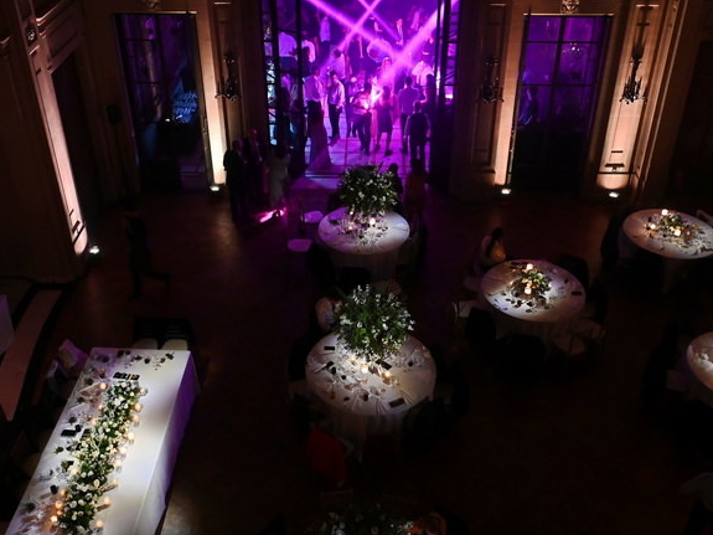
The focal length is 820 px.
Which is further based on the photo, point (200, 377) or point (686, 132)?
point (686, 132)

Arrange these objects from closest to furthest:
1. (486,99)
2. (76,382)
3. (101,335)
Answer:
(76,382) < (101,335) < (486,99)

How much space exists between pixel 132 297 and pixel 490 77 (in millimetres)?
6313

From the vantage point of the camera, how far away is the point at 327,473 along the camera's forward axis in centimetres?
817

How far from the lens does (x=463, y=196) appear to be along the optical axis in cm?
1387

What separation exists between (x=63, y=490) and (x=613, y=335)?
697cm

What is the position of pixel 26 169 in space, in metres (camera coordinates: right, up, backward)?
(-4.18, 1.25, -10.75)

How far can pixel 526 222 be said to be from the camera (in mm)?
13298

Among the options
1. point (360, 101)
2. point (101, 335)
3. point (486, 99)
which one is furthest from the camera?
point (360, 101)

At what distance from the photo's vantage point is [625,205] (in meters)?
13.1

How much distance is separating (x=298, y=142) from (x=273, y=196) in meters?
1.64

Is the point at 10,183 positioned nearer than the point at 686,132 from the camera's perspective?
Yes

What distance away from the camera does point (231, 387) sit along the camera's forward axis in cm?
995

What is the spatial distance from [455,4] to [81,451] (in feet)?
30.7

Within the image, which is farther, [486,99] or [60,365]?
[486,99]

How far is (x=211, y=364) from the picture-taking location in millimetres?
10339

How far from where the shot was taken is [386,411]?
334 inches

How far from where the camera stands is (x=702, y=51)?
12654 mm

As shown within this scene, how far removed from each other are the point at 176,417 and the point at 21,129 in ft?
14.1

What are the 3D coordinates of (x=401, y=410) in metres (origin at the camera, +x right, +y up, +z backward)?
(0.47, -1.48, -8.54)

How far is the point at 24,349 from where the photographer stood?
34.6 ft

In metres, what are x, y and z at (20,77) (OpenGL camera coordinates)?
(-4.06, 2.30, -10.23)

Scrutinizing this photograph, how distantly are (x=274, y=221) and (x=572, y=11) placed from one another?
18.5ft
